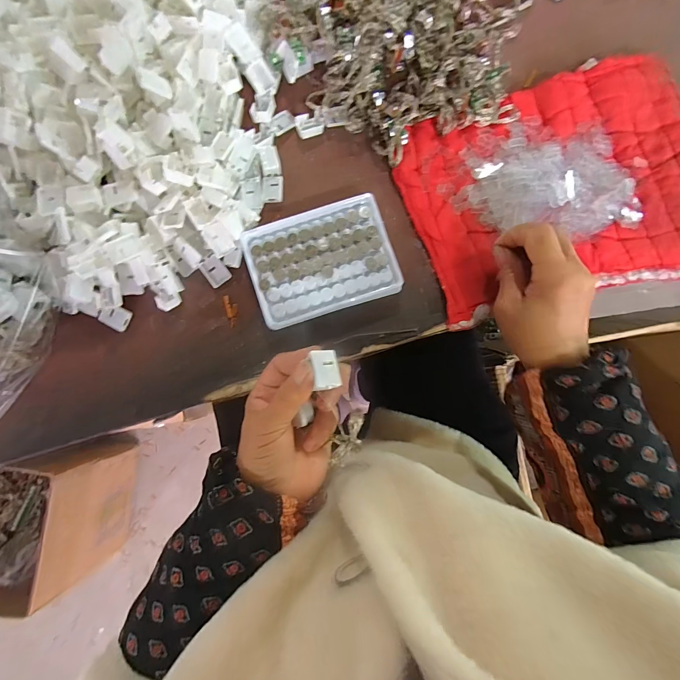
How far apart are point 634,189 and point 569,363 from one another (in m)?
0.213

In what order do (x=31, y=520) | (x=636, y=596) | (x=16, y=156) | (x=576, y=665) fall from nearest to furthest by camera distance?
(x=576, y=665) < (x=636, y=596) < (x=16, y=156) < (x=31, y=520)

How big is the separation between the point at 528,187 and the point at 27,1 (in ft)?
1.559

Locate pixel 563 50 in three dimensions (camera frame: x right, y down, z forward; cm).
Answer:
(23.9, -30.9, 37.5)

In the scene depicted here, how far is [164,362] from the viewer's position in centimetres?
33.9

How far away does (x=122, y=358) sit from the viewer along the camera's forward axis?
13.20 inches

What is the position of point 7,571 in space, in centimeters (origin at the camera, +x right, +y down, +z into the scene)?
(-69.9, 48.7, 73.9)

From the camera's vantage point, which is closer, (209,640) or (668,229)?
(209,640)

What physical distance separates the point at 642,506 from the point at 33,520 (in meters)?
1.140

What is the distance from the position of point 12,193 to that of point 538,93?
0.508 meters

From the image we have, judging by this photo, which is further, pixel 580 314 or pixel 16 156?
pixel 16 156

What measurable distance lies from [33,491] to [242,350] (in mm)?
868

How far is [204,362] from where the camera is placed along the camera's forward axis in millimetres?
339

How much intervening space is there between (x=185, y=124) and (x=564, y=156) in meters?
0.362

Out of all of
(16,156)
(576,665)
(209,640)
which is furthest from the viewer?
(16,156)

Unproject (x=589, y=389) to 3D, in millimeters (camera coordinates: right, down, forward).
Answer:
(191, 38, 269)

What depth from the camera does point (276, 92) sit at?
35.1 cm

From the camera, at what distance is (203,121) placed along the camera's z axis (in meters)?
0.341

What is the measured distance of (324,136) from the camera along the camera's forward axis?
36.1 cm

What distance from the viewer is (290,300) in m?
0.324

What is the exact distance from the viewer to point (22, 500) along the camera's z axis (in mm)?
811

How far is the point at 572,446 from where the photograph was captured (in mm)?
278

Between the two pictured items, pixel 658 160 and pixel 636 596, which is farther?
pixel 658 160
